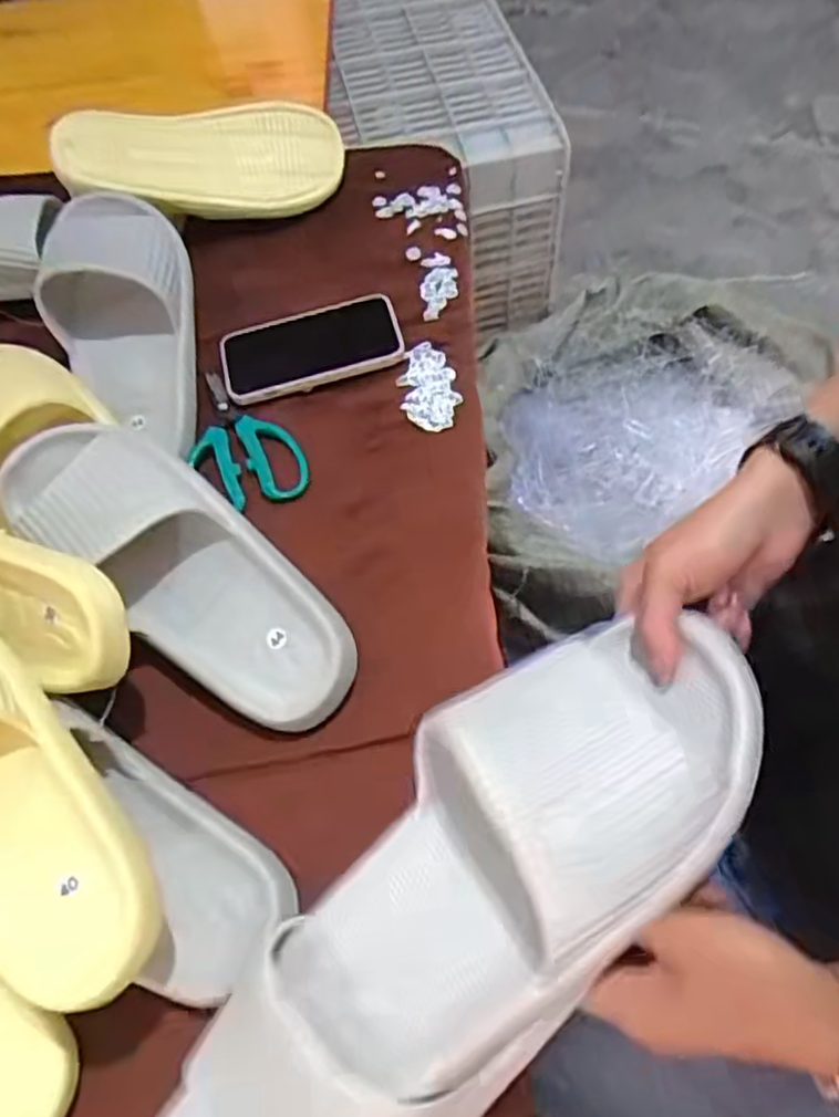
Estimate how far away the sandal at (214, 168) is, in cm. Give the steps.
Opposite edges: (52, 166), (346, 153)
Actual size across the view ≈ 26.6 cm
Apparent size = √((346 − 52)² + (166 − 153)²) = 294 px
Focal length ≈ 760 px
Distance from the camera = focal length × actual size / apparent size = 760 × 26.6 / 294 = 68.8 cm
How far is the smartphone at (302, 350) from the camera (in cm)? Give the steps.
Opposite edges: (222, 375), (400, 327)
Actual size across the view ≈ 15.2 cm
Apparent size = √((400 − 222)² + (375 − 327)²) = 184 px
Distance from the camera = focal length × actual size / apparent size = 760 × 15.2 / 184 = 62.8 cm
